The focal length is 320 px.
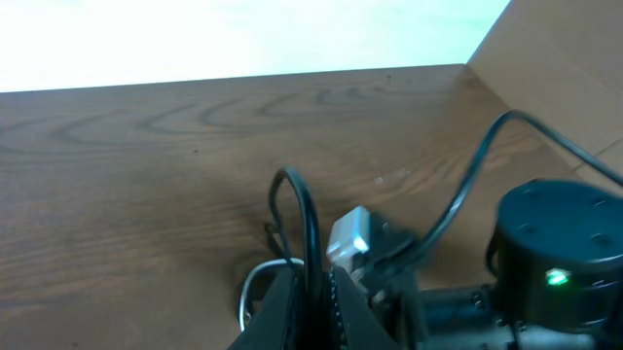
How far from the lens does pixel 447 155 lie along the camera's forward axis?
667 millimetres

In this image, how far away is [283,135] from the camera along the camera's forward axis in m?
0.57

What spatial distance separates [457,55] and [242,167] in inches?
29.29

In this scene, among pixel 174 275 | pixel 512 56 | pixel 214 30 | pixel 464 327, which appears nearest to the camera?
pixel 464 327

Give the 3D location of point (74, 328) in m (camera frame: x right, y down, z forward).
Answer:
(-0.253, 0.162, 0.329)

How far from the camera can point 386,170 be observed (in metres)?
0.59

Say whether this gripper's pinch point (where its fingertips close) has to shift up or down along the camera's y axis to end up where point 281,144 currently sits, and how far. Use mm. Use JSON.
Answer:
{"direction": "up", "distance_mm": 88}

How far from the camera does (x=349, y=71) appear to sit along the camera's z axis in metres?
0.76

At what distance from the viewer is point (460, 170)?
647 millimetres

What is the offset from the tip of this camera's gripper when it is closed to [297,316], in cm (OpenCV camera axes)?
(-0.3, 0.1, -1.7)

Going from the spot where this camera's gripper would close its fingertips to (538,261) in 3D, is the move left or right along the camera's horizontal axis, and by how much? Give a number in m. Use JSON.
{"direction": "right", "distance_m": 0.103}

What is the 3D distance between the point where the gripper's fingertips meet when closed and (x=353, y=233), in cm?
9.0

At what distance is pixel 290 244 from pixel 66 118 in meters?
0.39

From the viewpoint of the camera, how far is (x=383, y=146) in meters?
0.63

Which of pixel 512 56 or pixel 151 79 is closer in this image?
pixel 151 79

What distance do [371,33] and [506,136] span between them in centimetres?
41.6

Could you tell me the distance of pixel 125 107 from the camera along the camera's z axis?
519 millimetres

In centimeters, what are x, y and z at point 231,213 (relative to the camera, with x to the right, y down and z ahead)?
(-12.0, 5.5, 45.5)

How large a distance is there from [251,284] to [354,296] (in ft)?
1.15

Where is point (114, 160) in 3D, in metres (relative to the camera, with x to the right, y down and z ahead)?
(-0.291, -0.021, 0.456)

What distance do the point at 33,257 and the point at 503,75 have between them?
104.3 cm

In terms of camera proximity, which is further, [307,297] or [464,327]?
[464,327]

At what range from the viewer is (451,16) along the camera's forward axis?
2.538 feet

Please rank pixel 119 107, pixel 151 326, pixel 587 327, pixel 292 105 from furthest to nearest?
pixel 292 105 → pixel 119 107 → pixel 151 326 → pixel 587 327

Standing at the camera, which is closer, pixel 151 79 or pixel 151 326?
pixel 151 326

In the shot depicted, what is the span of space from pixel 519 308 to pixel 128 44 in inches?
23.65

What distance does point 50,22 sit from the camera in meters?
0.44
